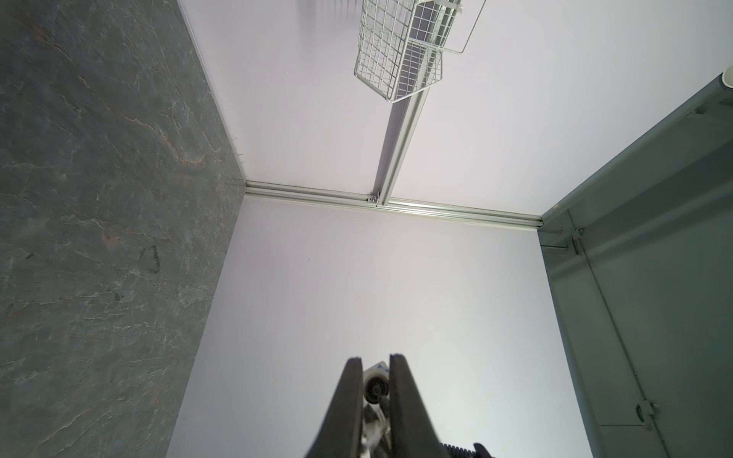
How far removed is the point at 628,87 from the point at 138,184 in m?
0.828

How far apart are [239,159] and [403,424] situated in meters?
0.729

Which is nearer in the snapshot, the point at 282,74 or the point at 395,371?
the point at 395,371

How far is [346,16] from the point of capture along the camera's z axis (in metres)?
0.415

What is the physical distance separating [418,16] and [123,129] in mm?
415

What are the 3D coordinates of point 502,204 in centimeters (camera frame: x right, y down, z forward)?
(42.3, -6.4, 82.9)

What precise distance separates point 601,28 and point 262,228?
792 millimetres

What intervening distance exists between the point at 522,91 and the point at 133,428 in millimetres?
813

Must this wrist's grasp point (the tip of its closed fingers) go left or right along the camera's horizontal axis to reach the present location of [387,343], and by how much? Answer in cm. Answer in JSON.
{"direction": "right", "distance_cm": 4.2}

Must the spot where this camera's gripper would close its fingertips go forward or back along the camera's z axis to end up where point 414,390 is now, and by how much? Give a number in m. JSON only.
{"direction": "back", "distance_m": 0.019}

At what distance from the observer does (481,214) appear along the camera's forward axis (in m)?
0.854

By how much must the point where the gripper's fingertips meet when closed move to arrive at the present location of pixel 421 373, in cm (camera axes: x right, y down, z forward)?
(12.4, 28.8, 53.9)

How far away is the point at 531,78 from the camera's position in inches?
18.95

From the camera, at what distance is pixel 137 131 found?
0.310 metres

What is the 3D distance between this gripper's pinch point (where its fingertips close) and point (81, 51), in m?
0.364

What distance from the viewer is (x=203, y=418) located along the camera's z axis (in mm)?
505

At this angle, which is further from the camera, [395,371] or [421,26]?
[421,26]

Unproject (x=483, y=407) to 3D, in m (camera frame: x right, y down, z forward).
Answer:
(0.274, 0.413, 0.625)

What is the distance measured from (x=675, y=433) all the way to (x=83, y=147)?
3.235m

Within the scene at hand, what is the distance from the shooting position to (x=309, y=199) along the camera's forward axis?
774mm

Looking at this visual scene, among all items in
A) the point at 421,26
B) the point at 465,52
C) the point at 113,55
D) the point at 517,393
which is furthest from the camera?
the point at 517,393

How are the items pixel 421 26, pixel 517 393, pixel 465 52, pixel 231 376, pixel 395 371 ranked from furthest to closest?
pixel 517 393 → pixel 231 376 → pixel 465 52 → pixel 421 26 → pixel 395 371

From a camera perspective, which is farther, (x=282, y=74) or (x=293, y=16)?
(x=282, y=74)

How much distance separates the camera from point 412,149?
0.634m

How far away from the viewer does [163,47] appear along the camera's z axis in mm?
340

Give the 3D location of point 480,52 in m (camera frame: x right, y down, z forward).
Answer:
(0.188, -0.279, 0.442)

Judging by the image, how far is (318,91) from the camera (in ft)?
1.698
